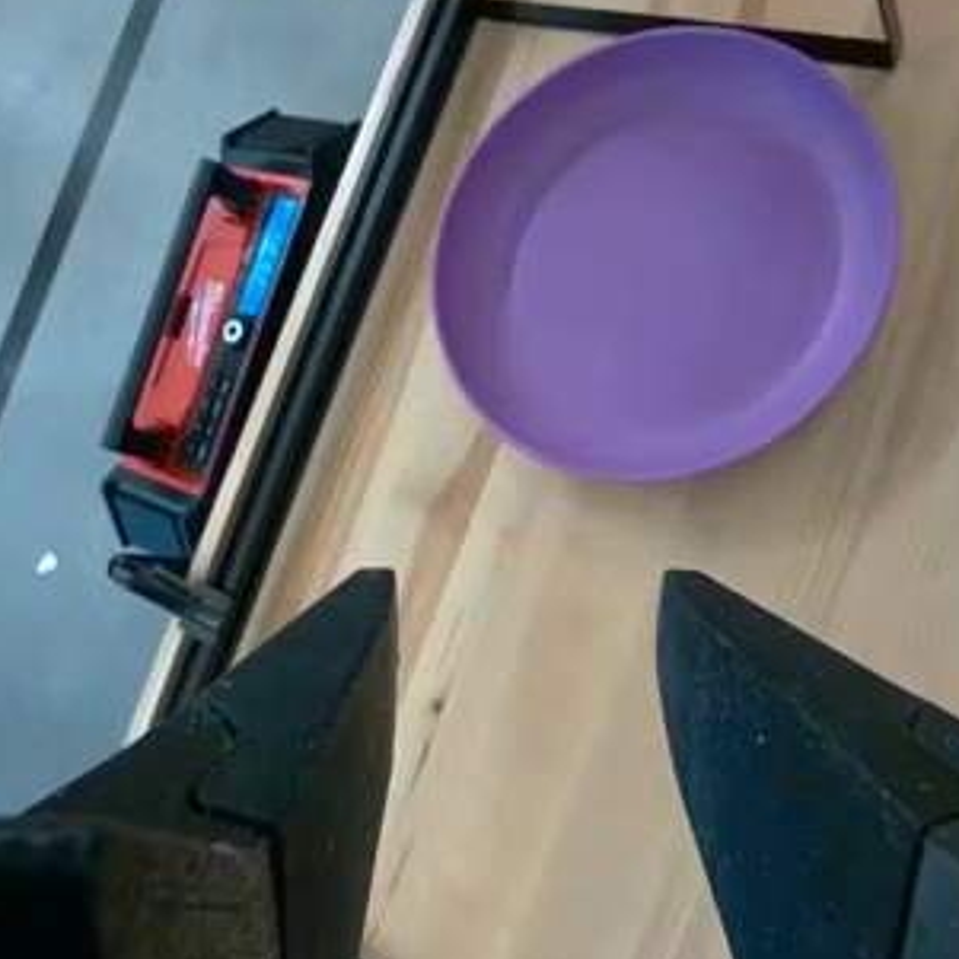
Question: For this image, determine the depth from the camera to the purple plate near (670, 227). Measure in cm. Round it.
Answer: Roughly 45 cm.

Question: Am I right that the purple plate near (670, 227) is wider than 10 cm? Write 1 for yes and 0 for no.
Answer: 1

